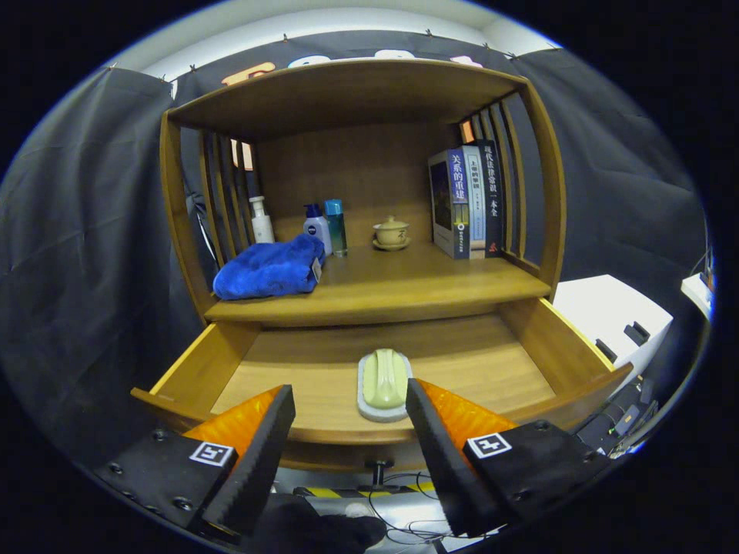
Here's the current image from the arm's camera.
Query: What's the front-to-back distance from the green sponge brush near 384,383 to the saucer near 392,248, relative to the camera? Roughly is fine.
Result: Roughly 28 cm
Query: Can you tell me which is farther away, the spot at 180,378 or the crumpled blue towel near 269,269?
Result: The crumpled blue towel near 269,269
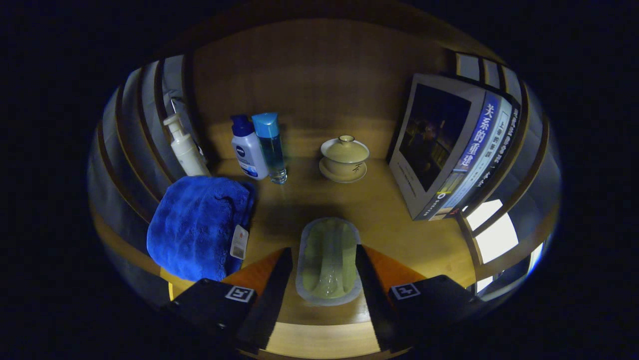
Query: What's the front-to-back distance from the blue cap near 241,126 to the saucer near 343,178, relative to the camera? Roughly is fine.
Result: Roughly 7 cm
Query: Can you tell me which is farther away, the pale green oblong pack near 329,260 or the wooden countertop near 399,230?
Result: The wooden countertop
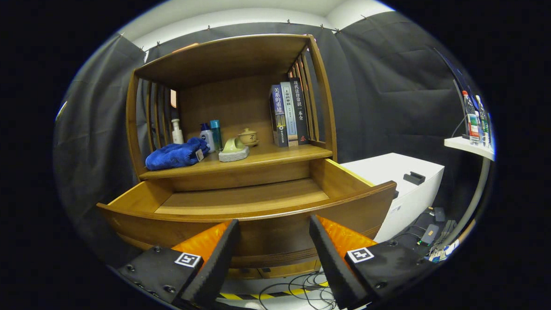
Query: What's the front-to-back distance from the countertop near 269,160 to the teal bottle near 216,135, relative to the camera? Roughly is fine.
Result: Roughly 24 cm
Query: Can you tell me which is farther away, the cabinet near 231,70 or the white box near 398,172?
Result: The cabinet
